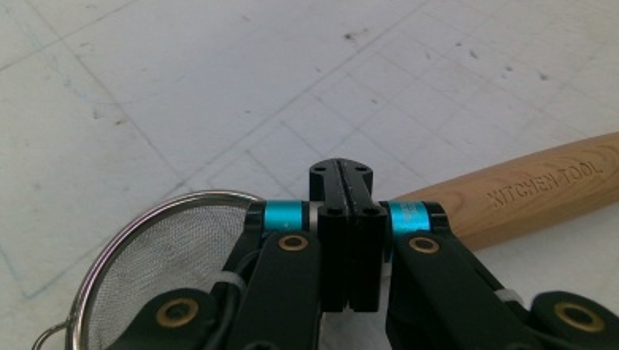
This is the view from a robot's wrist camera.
Let me know how far beyond the spot at [578, 214] the spot at [151, 34] sits along the viewing direction.
(1) 66 millimeters (2) 120 millimeters

(1) 66 millimeters

Let me know how far beyond the spot at [123, 308] the spot at [102, 116] sits along the viewing direction.
(1) 29 millimeters (2) 56 millimeters

(2) 56 millimeters

Let me know how far beyond the spot at [613, 243] the spot at [576, 22] sits along the viewing direction.
(1) 117 millimeters (2) 25 millimeters (3) 54 millimeters

(3) 54 millimeters

Camera distance of the spot at [145, 252]?
(1) 105 millimeters (2) 58 millimeters

(1) 105 millimeters

